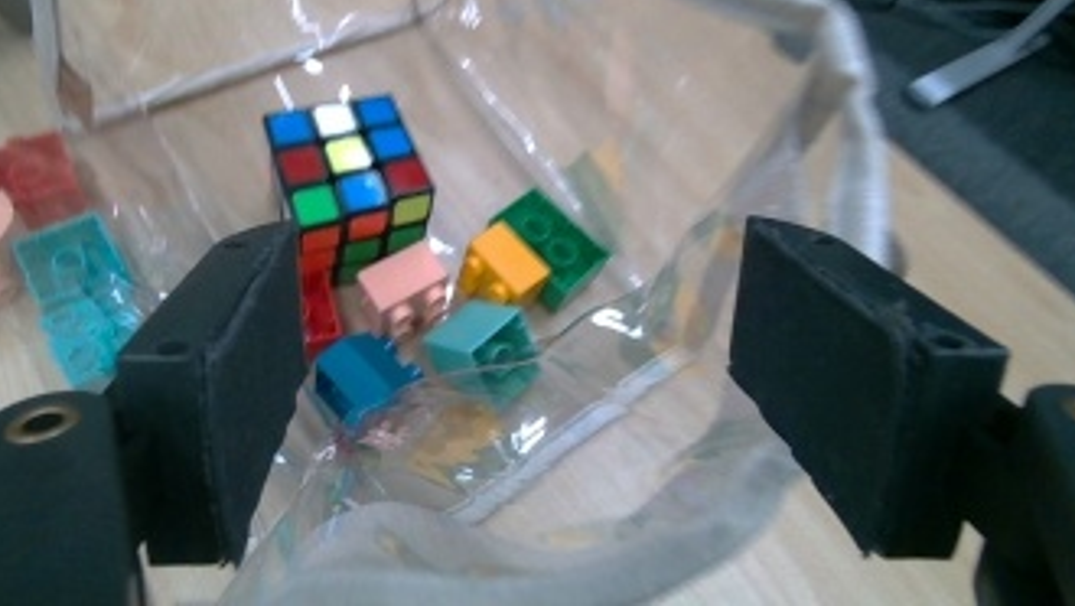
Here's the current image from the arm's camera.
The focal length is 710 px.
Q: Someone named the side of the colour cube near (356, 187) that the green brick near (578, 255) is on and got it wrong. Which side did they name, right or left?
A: left
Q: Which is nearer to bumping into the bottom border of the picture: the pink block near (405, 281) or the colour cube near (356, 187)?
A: the pink block
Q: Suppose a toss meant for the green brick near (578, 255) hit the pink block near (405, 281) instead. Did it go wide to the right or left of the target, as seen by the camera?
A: left
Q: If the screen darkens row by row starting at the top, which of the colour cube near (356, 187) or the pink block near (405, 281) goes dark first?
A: the colour cube
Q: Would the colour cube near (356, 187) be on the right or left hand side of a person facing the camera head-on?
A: right
